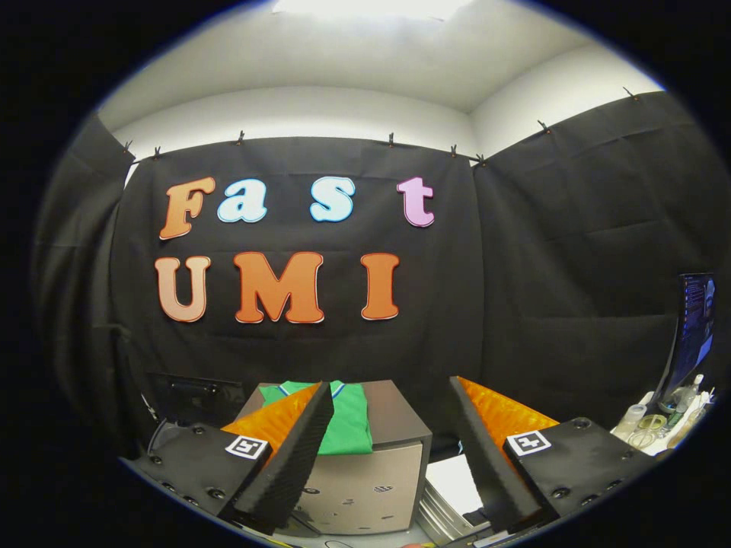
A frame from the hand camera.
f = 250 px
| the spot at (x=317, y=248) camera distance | 1078 millimeters |
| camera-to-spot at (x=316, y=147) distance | 1193 millimeters |
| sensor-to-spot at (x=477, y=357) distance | 1184 millimeters |
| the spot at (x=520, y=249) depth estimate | 1035 millimeters |
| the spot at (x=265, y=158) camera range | 1117 millimeters |
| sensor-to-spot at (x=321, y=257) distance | 1067 millimeters |
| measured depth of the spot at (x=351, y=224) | 1139 millimeters |
